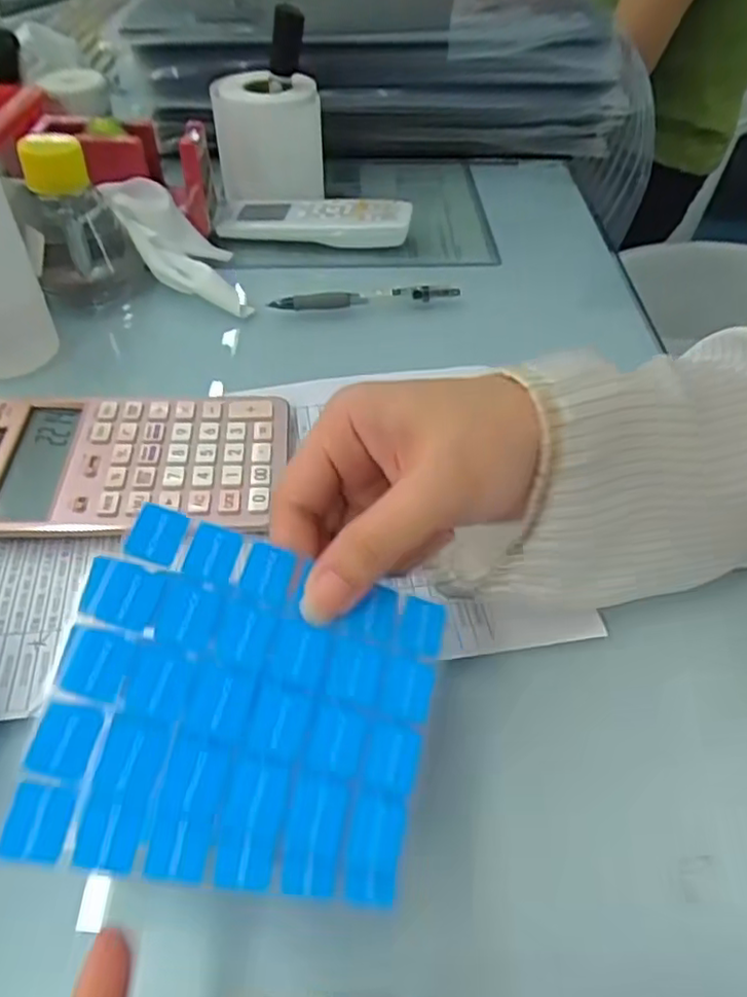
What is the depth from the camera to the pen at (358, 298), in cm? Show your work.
Edges: (267, 305), (460, 292)
Actual span across the line of sight: about 14.5 cm
Span in the image = sqrt((460 - 267)^2 + (305 - 292)^2) = 193 px
Focal length: about 680 px
Distance = focal length * actual span / span in the image = 680 * 14.5 / 193 = 51.1 cm
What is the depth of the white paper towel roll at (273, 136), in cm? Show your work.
Edges: (267, 70), (267, 201)
Actual span across the line of sight: about 11.7 cm
Span in the image = 201 - 70 = 131 px
Distance = focal length * actual span / span in the image = 680 * 11.7 / 131 = 60.7 cm
